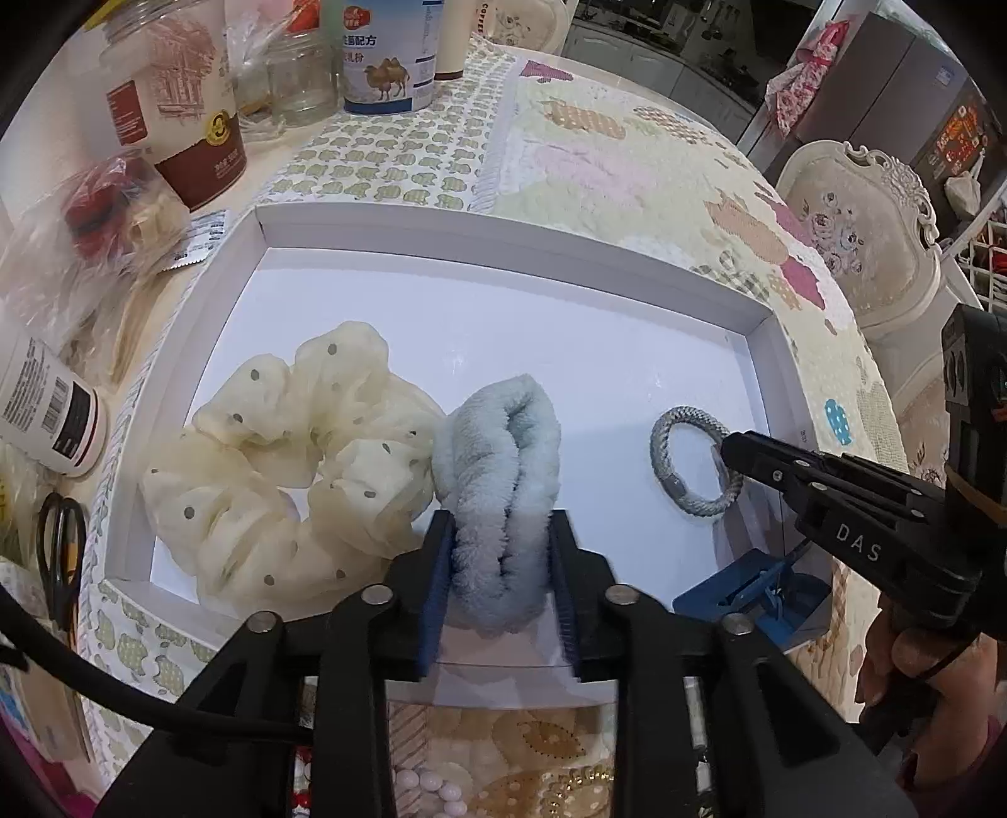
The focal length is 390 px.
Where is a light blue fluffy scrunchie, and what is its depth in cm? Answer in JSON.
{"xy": [498, 444], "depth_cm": 11.4}
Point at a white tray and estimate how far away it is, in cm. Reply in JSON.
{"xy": [624, 336], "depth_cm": 20.7}
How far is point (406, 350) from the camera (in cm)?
17.7
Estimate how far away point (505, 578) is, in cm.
10.2
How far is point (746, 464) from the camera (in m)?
0.163
